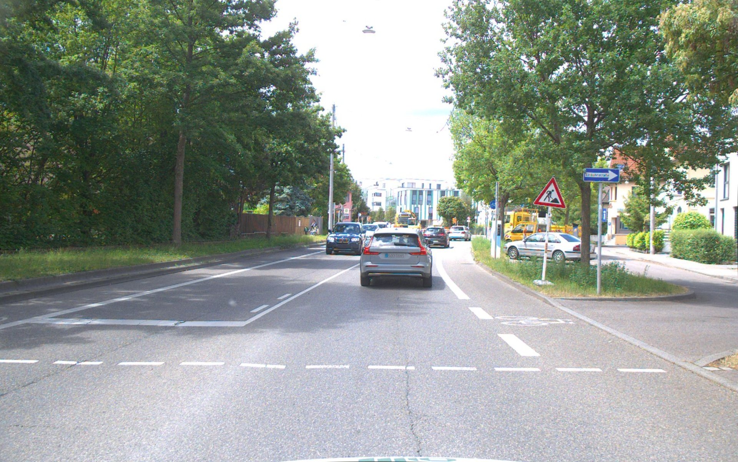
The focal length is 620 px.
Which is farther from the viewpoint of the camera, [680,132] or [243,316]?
[680,132]

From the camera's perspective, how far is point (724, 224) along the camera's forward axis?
40418 millimetres

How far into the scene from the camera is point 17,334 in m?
8.57

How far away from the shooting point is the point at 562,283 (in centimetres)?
1523

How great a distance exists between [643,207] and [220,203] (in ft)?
116

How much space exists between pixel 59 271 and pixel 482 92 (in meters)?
11.3

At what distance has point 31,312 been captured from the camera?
35.1ft

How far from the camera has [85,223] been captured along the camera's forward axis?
984 inches

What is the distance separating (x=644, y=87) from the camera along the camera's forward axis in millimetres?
14055

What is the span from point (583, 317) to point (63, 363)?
8.11 metres

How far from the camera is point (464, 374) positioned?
21.8 ft

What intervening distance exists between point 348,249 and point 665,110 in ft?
66.4

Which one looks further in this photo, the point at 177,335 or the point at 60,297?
the point at 60,297

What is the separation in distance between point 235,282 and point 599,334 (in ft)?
34.4

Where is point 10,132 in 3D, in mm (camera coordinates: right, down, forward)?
(-13833, -3415, 23566)

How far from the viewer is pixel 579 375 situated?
6.64 metres

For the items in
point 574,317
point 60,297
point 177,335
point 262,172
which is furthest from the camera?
point 262,172

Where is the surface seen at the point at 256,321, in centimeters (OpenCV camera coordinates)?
(-192, 145, 999)

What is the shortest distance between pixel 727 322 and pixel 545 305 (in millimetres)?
3165

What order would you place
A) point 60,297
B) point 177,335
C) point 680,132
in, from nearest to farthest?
point 177,335, point 60,297, point 680,132

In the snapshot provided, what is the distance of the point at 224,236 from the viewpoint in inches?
1480

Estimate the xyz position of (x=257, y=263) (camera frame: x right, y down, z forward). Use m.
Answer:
(-4.56, 1.35, 24.04)

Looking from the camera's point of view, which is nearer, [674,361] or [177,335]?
[674,361]
